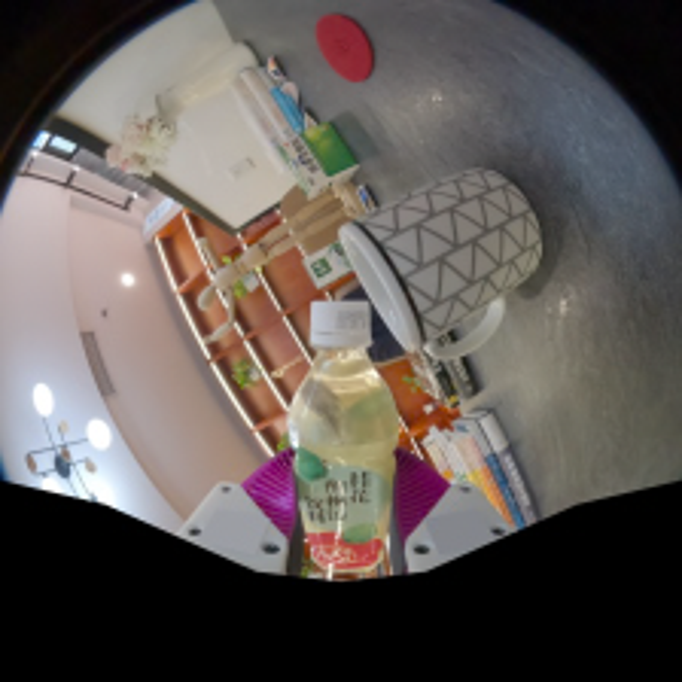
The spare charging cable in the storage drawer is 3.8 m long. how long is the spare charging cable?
The spare charging cable is 3.8 m long.
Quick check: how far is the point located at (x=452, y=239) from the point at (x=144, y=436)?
about 208.9 cm
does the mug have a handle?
Yes, the mug has a handle.
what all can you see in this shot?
A drink bottle, a patterned mug, a red disc, a green and white box, books, flowers, a wooden figure, shelving and ceiling lights.
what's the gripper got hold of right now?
It's holding a clear plastic bottle of pale yellow drink with a white cap.
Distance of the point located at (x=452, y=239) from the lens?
about 9.8 cm
